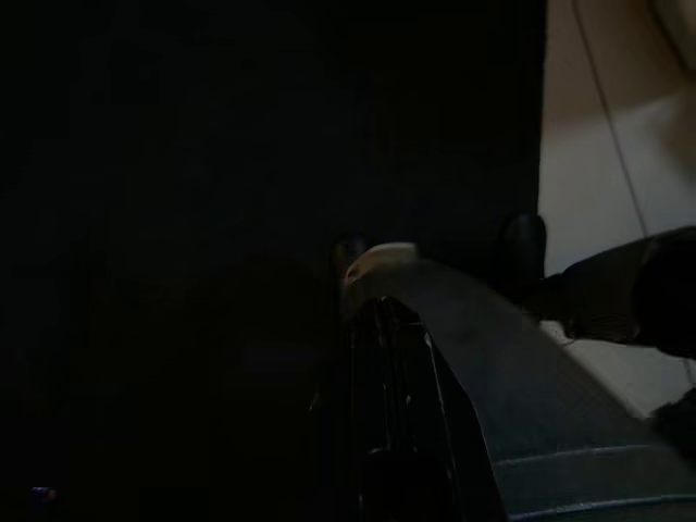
Checking: how far is the spot at pixel column 488, row 498 from my camera right now?
roughly 6.0 centimetres
Can you tell if the spot at pixel column 380, row 256 is closer to the camera than the spot at pixel column 546, row 216?
yes
Can you tell how far the spot at pixel column 426, row 215 is from the camera?
roughly 61.5 centimetres
How far back from the lens is the spot at pixel column 409, row 199?
roughly 61.0 centimetres
